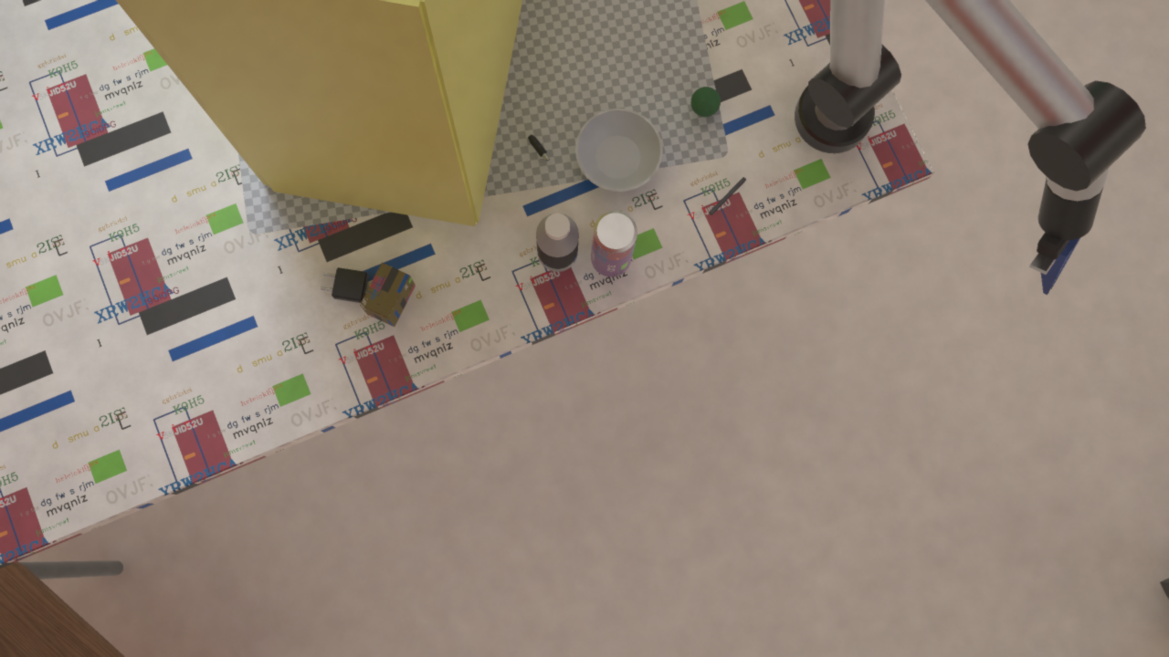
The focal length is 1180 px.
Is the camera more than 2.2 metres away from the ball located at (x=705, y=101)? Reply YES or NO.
NO

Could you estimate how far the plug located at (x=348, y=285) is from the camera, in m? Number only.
1.52

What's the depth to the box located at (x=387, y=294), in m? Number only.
1.48

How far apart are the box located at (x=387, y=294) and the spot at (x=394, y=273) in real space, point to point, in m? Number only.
0.03

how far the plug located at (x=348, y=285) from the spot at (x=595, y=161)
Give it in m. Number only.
0.36

